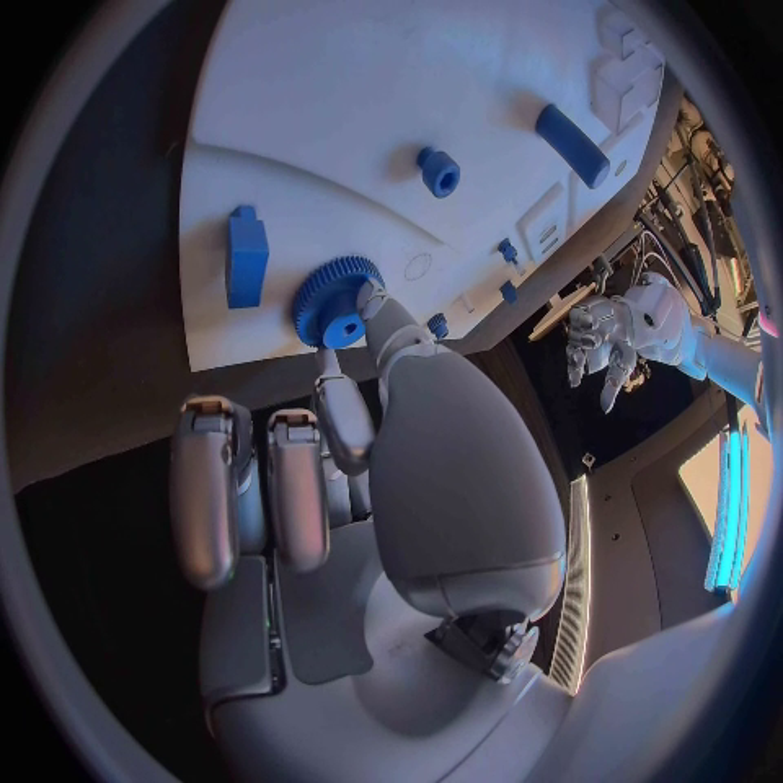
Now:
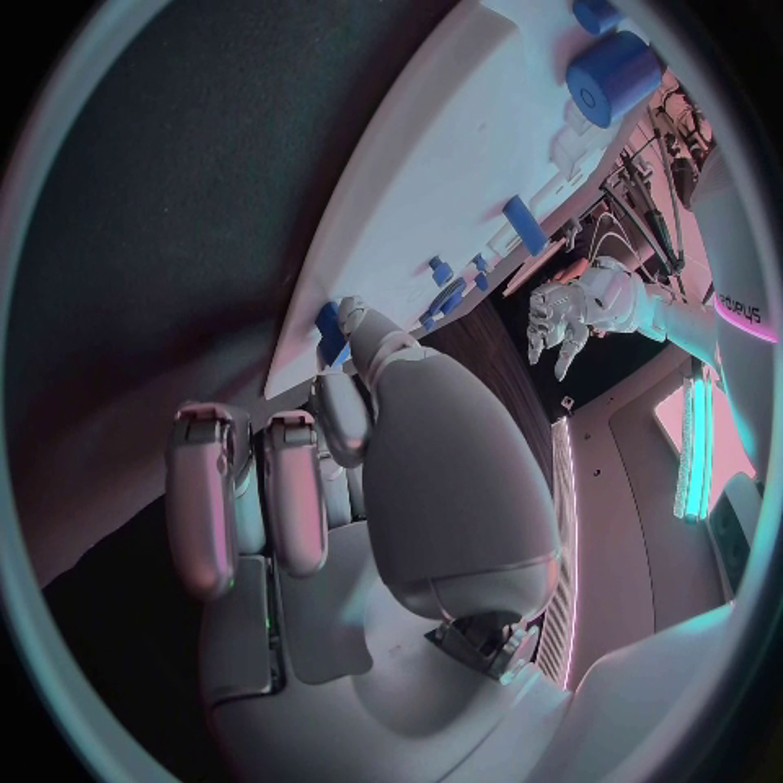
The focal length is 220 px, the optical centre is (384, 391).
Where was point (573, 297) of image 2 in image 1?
[619, 314]
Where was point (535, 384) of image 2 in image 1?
[556, 440]
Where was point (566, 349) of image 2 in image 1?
[613, 375]
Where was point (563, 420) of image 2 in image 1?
[583, 478]
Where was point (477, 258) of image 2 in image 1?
[504, 244]
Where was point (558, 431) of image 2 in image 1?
[577, 490]
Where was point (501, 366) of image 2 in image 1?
[522, 415]
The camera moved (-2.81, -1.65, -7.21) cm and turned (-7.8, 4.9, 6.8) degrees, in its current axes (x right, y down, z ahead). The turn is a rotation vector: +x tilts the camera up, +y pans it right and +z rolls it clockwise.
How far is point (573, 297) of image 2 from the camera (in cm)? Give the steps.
In image 1: (619, 314)
Lens distortion: too large to triangulate
Estimated depth ≈ 26.7 cm
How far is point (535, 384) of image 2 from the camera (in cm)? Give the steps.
In image 1: (556, 440)
Lens distortion: too large to triangulate
Estimated depth ≈ 255.7 cm
